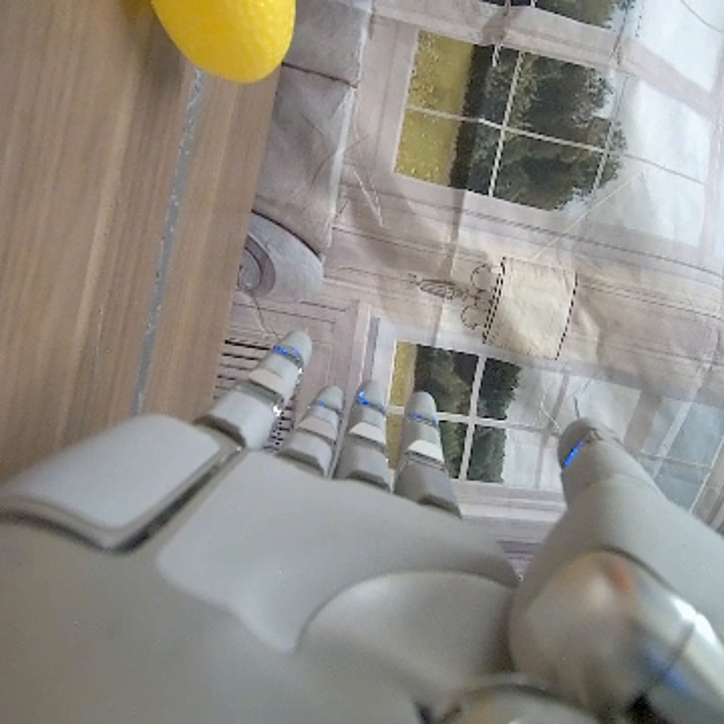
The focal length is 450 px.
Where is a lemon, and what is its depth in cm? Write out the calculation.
Location: (230, 33)
Edge pixels: (173, 41), (288, 41)
Size in the image = 288 - 173 = 115 px
Real size: about 4.6 cm
Depth = focal length * real size / size in the image = 450 * 4.6 / 115 = 18.0 cm
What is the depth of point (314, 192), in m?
0.535
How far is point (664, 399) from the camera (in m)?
0.618
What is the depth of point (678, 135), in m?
0.555
